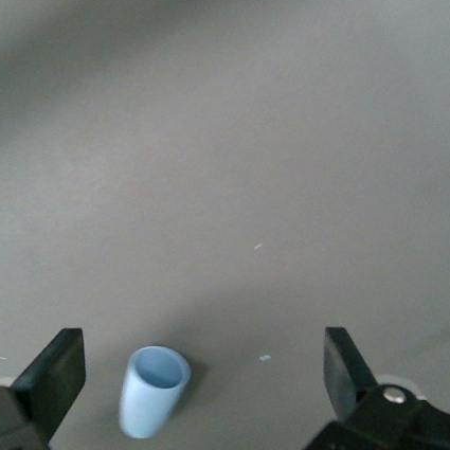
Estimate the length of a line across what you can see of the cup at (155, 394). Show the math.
Real size ≈ 7.6 cm
Endpoints: (123, 384), (177, 402)
Size in the image = sqrt((177 - 123)^2 + (402 - 384)^2) = 57 px
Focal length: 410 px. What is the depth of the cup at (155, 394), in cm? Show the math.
Distance = focal length * real size / size in the image = 410 * 7.6 / 57 = 54.7 cm
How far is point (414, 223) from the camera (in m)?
0.510
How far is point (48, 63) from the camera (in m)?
0.549
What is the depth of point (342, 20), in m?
0.485
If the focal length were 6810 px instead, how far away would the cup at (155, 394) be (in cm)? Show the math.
Distance = focal length * real size / size in the image = 6810 * 7.6 / 57 = 908.0 cm
